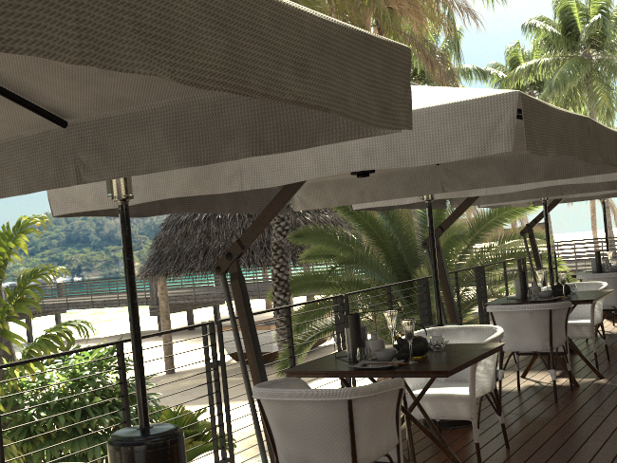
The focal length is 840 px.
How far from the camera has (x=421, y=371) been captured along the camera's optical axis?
4061 millimetres

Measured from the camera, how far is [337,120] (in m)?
2.25

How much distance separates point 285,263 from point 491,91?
37.2 feet

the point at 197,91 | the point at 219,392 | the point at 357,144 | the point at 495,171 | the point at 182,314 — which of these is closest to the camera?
the point at 197,91

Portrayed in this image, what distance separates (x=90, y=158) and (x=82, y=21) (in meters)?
1.63

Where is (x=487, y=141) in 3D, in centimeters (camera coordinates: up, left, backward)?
(32, -64, -308)

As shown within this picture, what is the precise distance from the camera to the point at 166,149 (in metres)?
2.54

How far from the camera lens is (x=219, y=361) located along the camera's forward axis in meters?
5.22

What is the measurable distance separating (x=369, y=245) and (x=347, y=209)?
0.79 meters

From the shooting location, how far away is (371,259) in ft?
44.3

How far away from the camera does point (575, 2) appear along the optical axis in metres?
46.4

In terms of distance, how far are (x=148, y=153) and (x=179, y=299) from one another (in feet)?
118

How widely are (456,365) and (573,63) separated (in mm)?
44008

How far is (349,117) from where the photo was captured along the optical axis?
179 centimetres

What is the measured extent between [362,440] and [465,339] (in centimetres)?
201

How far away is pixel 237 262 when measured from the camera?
16.6 ft

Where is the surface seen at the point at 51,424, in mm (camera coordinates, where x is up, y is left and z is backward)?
(-2319, 3083, -9908)

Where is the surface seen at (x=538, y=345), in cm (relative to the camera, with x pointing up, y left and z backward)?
(-90, -181, -668)

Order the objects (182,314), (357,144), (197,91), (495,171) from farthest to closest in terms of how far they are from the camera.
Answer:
1. (182,314)
2. (495,171)
3. (357,144)
4. (197,91)

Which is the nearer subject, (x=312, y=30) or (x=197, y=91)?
(x=312, y=30)

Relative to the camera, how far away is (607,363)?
8.21 m

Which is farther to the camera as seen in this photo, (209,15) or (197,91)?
(197,91)

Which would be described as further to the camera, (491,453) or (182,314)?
(182,314)
